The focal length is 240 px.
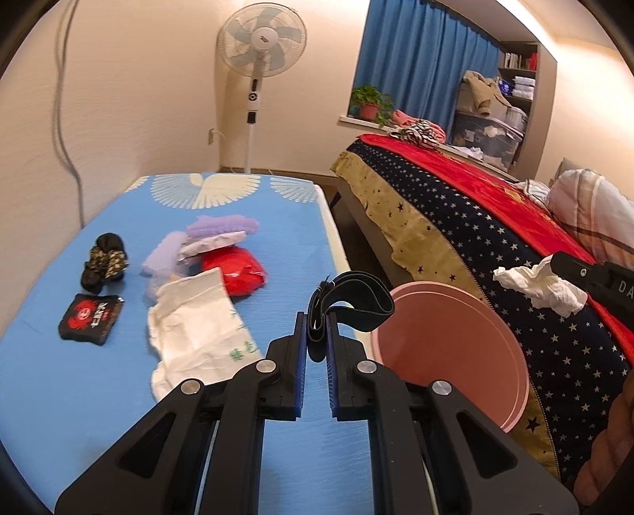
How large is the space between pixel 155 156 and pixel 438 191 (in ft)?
2.517

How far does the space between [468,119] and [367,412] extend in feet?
8.784

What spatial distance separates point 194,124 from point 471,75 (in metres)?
2.458

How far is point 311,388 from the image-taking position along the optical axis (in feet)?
0.590

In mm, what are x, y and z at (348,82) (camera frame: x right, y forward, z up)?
(201, 1241, 1117)

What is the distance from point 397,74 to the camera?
1.701 metres

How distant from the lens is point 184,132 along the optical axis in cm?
74.3

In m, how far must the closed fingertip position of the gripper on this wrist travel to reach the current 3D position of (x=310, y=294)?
0.144

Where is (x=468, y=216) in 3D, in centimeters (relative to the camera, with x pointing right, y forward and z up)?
(28.0, 38.5, 7.9)

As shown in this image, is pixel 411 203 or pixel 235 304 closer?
pixel 235 304

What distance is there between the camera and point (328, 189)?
1554 millimetres

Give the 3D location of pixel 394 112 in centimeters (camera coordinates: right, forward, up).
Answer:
(67.1, 176.9, 127.2)

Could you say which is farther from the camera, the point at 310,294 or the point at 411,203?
the point at 411,203

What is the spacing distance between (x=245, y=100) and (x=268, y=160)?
434 millimetres

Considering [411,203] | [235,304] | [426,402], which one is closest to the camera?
[426,402]

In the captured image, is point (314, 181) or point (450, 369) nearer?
point (450, 369)

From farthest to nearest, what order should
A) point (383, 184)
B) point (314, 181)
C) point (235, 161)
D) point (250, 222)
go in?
1. point (314, 181)
2. point (235, 161)
3. point (383, 184)
4. point (250, 222)

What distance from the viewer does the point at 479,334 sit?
1.048ft

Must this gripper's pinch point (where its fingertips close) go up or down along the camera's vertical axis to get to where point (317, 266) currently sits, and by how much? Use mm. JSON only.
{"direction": "up", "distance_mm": 26}

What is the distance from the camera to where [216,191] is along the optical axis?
477mm

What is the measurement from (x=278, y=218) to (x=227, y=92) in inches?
51.04

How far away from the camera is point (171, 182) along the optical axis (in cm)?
47.5

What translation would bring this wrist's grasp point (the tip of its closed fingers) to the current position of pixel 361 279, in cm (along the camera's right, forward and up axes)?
(2.7, 1.1, 2.3)

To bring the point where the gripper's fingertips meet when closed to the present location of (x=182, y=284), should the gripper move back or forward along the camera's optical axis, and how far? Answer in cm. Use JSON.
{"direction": "forward", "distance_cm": 6.5}

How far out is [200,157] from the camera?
1.012 metres

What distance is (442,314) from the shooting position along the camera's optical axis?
35.4 cm

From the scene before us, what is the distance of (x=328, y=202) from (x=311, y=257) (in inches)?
44.67
